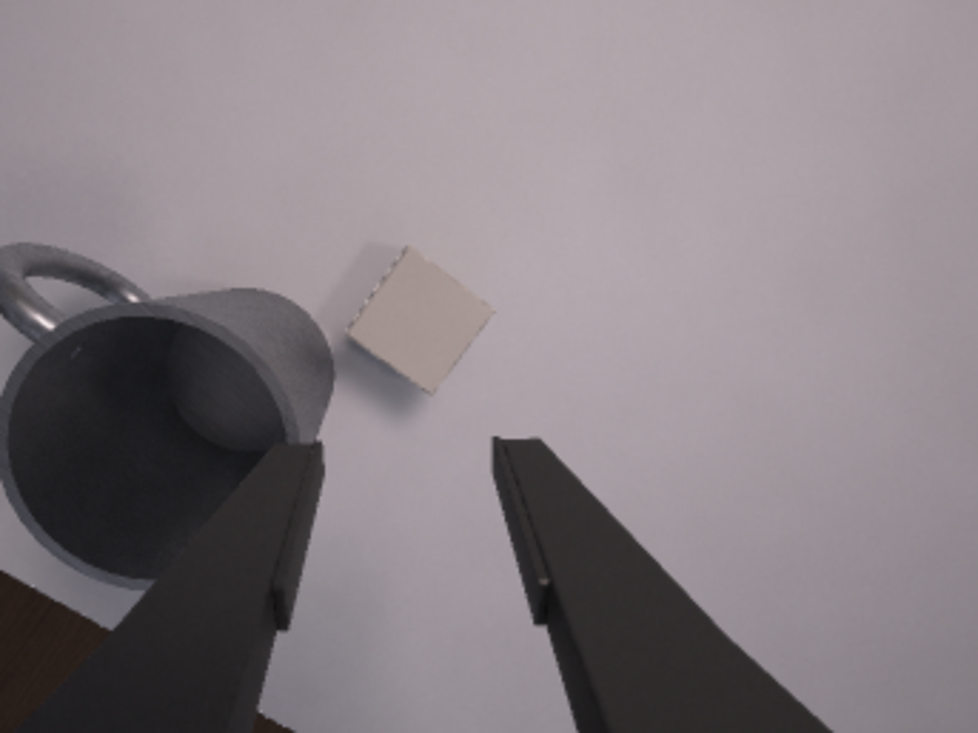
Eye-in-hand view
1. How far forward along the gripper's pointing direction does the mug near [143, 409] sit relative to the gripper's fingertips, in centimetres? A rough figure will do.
~11 centimetres
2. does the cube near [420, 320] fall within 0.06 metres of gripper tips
No
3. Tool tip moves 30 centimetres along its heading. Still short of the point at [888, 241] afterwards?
No
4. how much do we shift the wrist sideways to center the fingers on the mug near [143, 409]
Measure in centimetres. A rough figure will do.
Left by 9 centimetres
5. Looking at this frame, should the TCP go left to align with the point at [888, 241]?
No
